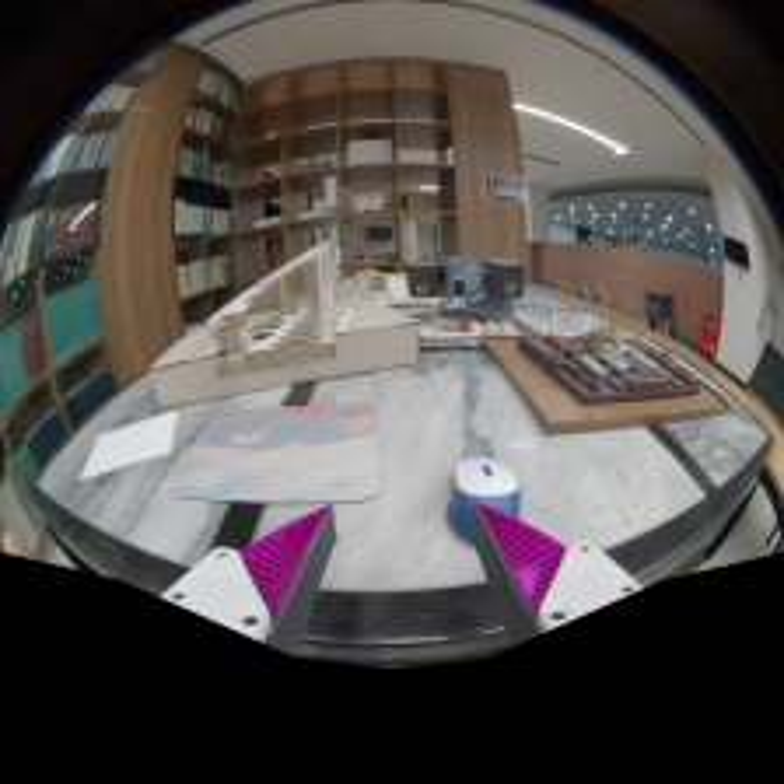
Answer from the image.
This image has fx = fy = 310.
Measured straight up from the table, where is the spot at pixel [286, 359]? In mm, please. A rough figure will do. roughly 48 millimeters
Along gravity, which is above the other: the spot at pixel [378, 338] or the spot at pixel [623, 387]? the spot at pixel [378, 338]
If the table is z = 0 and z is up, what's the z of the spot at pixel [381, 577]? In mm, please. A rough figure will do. roughly 0 millimeters
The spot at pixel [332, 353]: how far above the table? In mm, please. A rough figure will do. roughly 47 millimeters
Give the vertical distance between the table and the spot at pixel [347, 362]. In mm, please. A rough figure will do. roughly 24 millimeters
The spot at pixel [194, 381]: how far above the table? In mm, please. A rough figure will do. roughly 40 millimeters
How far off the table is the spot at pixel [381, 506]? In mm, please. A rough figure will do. roughly 0 millimeters
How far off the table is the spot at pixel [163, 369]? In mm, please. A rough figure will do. roughly 76 millimeters
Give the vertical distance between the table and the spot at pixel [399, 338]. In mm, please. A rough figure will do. roughly 58 millimeters
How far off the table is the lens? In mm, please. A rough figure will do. roughly 220 millimeters
